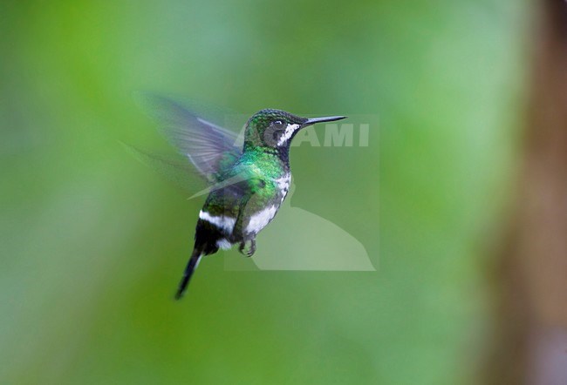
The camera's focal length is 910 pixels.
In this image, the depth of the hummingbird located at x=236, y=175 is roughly two hundred fifty-two millimetres.
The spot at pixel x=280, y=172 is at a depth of two hundred fifty-six millimetres.
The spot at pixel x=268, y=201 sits two hundred fifty-two millimetres from the camera.
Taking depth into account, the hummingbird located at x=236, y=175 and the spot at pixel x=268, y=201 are eleven millimetres apart.
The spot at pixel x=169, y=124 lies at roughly two hundred fifty-six millimetres from the camera.
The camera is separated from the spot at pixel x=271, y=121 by two hundred fifty-nine millimetres.
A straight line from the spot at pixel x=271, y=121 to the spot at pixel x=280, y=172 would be fifteen millimetres long.
